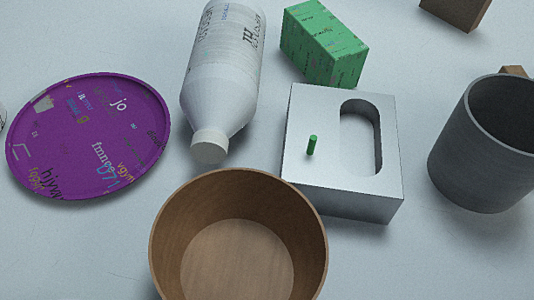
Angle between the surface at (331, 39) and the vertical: 90°
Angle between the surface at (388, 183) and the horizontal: 0°
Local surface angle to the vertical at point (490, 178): 2°
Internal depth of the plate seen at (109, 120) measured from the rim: 0.3 in
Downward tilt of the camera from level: 54°
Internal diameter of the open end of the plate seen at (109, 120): 5.4 in
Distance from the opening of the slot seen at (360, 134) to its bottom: 0.8 in
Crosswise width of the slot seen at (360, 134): 1.3 in
